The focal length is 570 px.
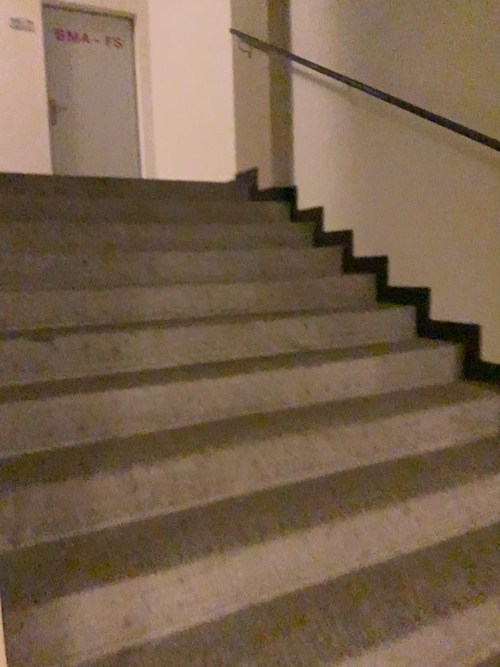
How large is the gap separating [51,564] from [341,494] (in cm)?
87

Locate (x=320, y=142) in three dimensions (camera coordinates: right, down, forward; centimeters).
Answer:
(44, -118, 352)

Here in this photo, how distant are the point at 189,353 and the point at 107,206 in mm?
1395

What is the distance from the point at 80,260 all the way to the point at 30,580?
167cm

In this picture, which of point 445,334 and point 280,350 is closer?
point 280,350

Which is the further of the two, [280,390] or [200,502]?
[280,390]

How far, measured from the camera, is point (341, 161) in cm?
333

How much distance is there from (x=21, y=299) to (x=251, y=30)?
8.32 ft

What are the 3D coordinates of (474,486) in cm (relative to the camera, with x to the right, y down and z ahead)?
(76, 52, 192)

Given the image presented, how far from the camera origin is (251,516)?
1.65m

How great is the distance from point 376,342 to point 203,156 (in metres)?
2.83

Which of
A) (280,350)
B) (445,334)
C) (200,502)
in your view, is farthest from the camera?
(445,334)

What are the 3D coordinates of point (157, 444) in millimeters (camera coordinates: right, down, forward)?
(-296, 355, 1831)

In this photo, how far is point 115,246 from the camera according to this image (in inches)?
114

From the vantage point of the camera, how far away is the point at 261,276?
297 cm

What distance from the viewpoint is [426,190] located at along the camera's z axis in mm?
2729

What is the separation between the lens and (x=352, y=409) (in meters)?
2.19

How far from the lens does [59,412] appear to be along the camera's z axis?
1846 millimetres

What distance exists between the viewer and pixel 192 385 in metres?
2.07

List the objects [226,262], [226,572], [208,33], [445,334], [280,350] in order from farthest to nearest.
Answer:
[208,33]
[226,262]
[445,334]
[280,350]
[226,572]

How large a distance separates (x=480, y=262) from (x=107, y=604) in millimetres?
2007

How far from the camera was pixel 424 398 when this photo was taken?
7.59 feet
